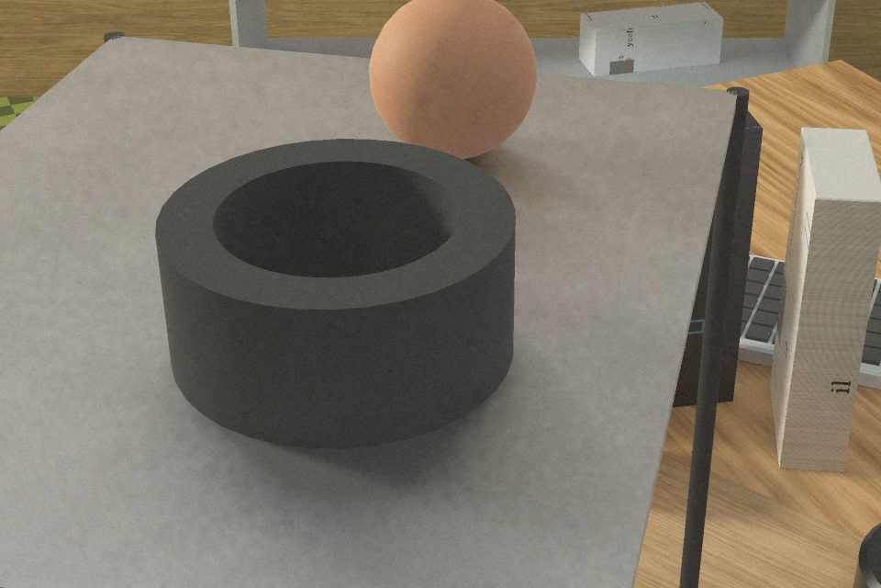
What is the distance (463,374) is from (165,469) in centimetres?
9.1

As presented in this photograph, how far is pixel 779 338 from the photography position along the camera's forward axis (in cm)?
97.8

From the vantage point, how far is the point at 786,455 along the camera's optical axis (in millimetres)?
934

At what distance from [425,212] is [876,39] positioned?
3223 mm

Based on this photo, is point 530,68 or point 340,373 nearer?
point 340,373

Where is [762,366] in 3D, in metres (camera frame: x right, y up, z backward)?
(0.223, -0.050, -1.040)

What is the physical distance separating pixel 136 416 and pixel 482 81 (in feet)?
0.633

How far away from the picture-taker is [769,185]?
4.184ft

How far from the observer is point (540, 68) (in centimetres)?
231.2

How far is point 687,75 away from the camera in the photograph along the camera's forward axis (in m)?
2.282

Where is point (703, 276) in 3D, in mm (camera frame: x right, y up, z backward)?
(166, 11, -946)

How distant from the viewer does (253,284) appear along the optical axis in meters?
0.427

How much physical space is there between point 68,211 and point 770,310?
24.76 inches

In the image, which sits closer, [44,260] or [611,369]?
[611,369]

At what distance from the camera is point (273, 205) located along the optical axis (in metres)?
0.494

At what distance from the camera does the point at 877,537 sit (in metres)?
0.829

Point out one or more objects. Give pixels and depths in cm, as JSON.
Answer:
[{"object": "box", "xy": [825, 297], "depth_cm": 87.3}]

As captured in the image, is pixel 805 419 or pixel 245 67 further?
pixel 805 419
